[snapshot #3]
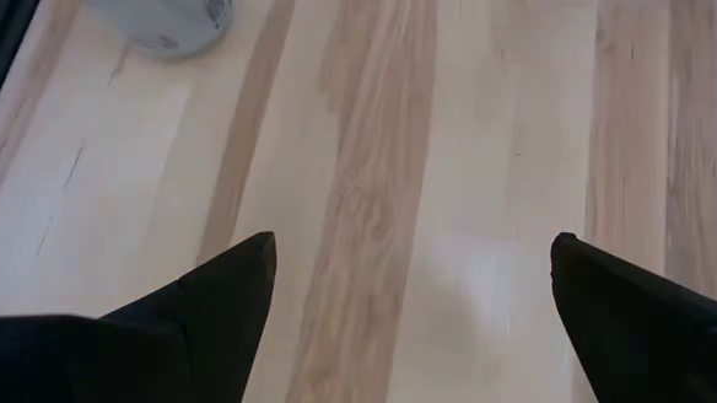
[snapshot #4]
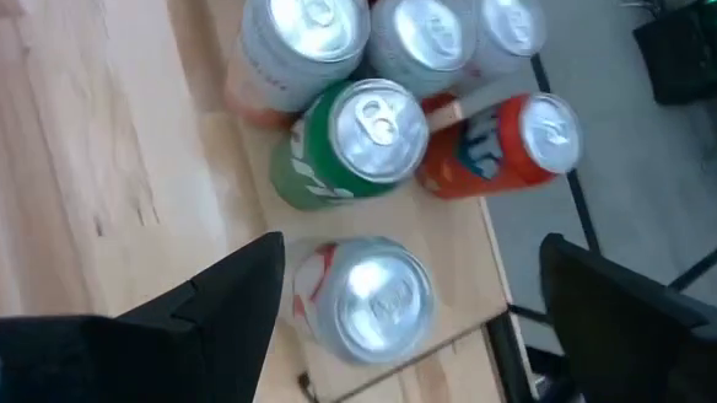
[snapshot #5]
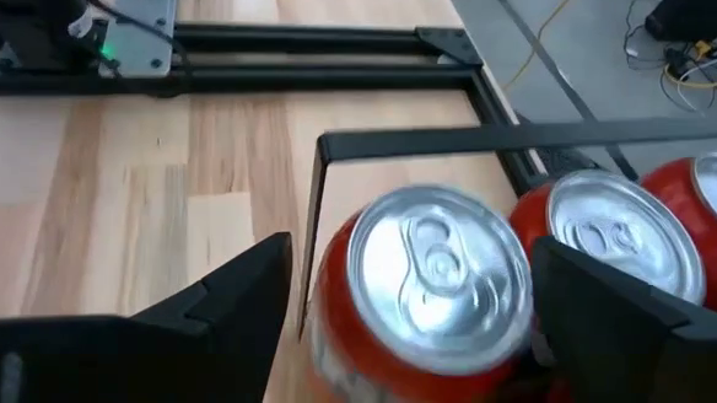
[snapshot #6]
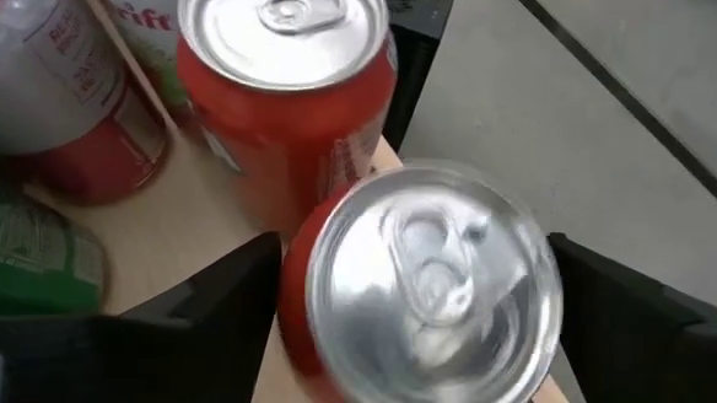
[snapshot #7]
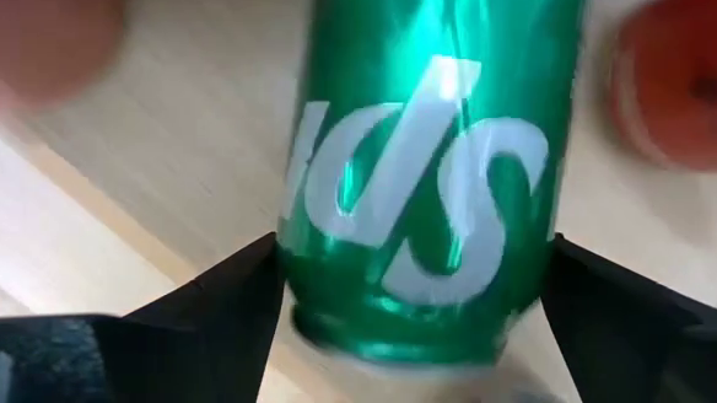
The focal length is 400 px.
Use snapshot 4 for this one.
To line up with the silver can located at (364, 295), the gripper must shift left.
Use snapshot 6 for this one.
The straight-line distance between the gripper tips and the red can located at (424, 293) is three centimetres.
